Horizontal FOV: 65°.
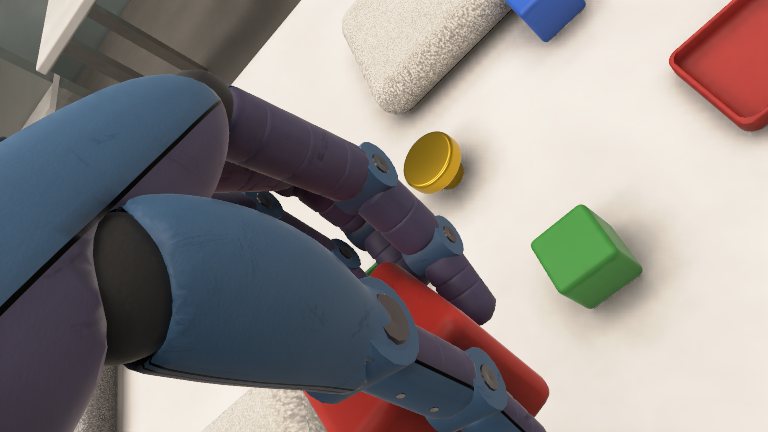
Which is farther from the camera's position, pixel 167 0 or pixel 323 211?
pixel 167 0

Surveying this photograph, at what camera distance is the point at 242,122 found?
5.37 inches

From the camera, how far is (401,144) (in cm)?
66.5

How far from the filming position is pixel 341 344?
0.359ft

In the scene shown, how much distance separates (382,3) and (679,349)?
1.613 ft

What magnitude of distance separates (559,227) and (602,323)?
7.7 centimetres

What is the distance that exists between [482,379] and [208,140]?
86mm

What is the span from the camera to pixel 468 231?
555 mm

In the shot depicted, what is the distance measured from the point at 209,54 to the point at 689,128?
133.44 inches

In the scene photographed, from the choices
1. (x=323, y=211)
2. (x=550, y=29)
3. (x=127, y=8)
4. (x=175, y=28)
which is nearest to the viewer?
(x=323, y=211)

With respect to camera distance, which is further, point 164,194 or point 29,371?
point 164,194

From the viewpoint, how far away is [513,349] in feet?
1.574

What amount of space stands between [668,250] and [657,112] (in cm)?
11.4

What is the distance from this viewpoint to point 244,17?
332.1 centimetres

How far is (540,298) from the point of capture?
0.480m

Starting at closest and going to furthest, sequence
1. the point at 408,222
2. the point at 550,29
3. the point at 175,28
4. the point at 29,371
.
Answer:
1. the point at 29,371
2. the point at 408,222
3. the point at 550,29
4. the point at 175,28

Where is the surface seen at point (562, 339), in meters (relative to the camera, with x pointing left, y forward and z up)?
(-0.134, 0.454, -0.093)

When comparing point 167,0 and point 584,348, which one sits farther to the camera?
point 167,0

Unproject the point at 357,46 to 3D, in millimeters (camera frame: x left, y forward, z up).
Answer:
(31, 707, 198)

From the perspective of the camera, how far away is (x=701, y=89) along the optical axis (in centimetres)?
43.0

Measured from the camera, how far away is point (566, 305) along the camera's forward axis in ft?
1.516

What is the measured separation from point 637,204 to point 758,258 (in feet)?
0.298

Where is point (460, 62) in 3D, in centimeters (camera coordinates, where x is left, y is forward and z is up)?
(-8.2, 64.6, 16.4)
